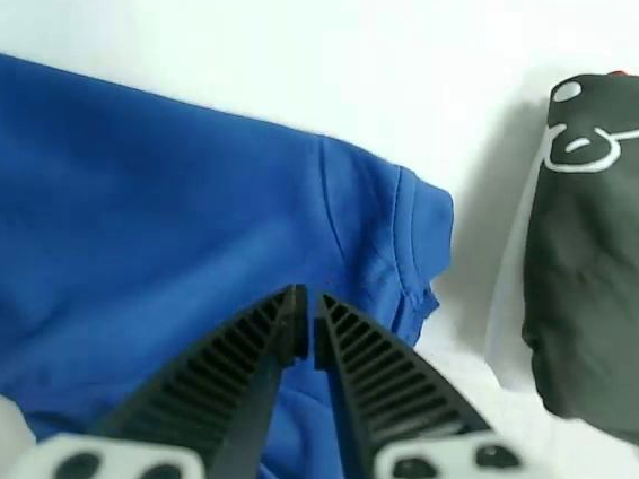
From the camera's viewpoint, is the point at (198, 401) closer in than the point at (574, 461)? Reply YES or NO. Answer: YES.
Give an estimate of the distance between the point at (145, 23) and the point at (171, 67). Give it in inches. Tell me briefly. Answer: 0.9in
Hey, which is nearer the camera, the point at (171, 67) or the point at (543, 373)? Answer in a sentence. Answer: The point at (543, 373) is nearer.
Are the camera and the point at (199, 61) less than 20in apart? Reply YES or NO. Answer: YES.
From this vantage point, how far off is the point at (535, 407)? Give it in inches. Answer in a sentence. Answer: I'd estimate 8.9in.
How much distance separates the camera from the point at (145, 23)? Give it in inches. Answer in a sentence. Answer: It's about 9.1in away.
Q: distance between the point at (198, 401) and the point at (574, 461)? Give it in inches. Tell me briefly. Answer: ~8.0in
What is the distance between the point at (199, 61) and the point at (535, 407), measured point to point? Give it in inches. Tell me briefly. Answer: Around 8.5in, point to point.
